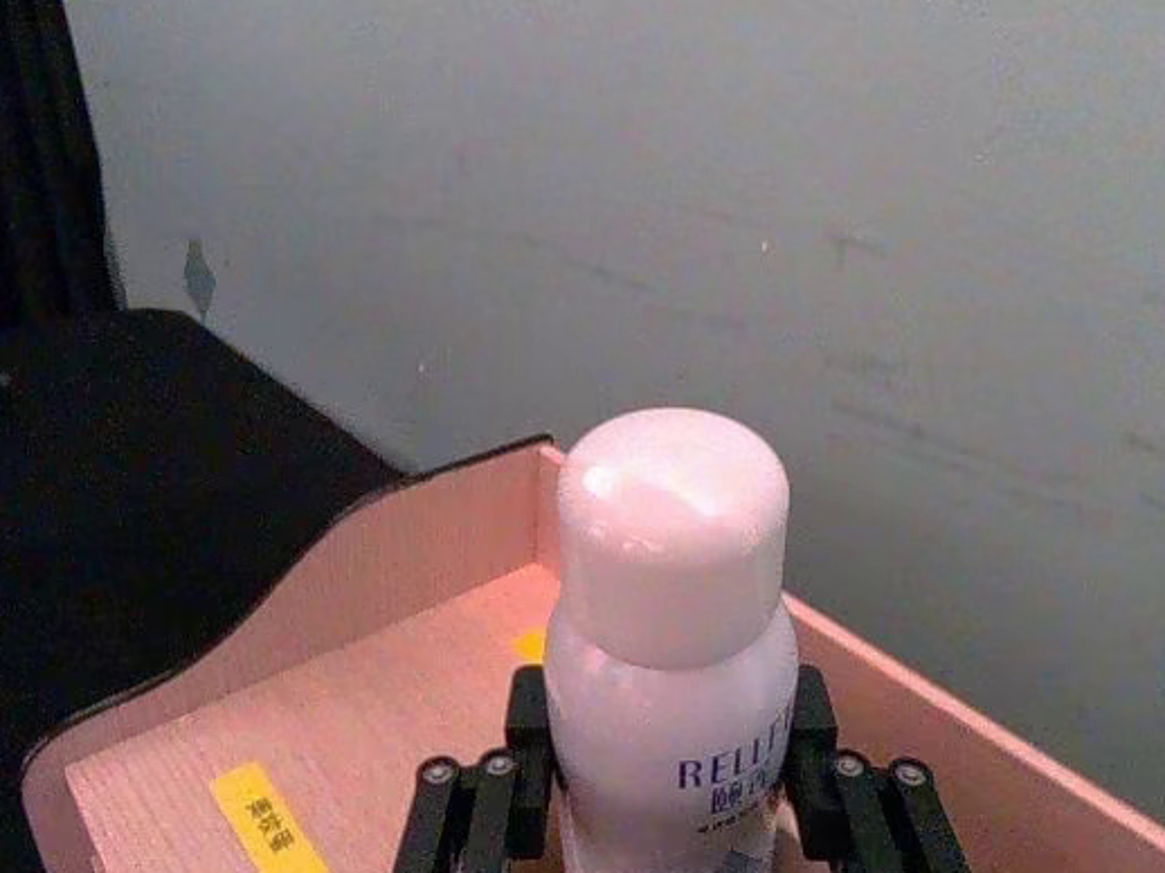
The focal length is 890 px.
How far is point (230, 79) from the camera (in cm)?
61.0
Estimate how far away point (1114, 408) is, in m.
0.261
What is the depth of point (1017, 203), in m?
0.264
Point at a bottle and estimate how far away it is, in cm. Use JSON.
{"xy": [669, 660], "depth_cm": 12.0}
